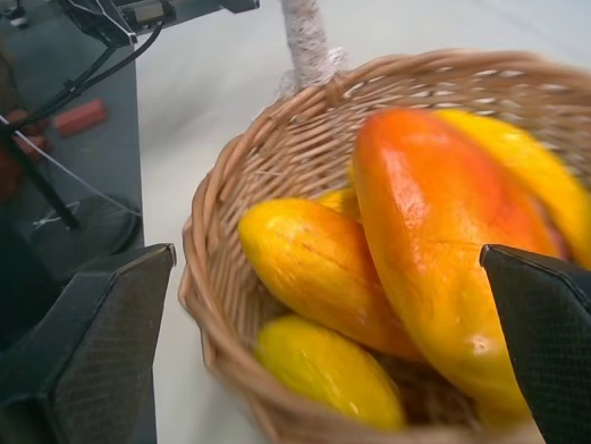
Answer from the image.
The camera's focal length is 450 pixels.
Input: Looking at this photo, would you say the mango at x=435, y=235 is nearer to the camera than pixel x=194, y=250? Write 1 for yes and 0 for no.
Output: 1
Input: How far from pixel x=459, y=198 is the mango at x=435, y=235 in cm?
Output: 1.7 cm.
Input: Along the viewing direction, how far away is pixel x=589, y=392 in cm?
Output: 6.5 cm.
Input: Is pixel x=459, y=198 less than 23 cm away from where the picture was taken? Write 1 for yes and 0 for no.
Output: 1
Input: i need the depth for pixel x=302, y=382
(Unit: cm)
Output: 17.5 cm.
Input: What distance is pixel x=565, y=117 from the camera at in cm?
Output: 20.2 cm.
